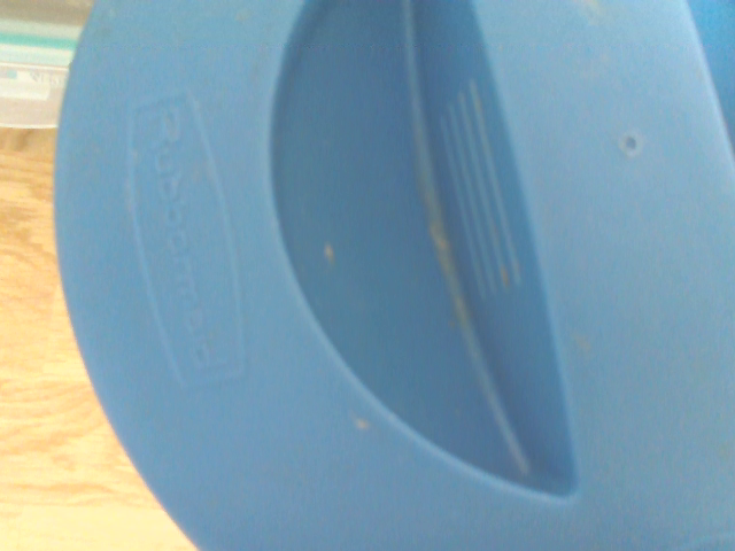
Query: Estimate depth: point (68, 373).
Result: about 310 mm
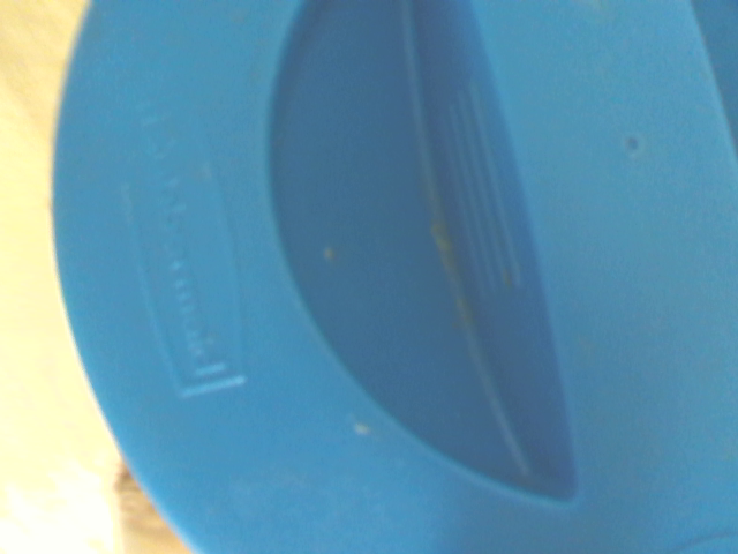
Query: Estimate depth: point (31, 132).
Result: about 409 mm
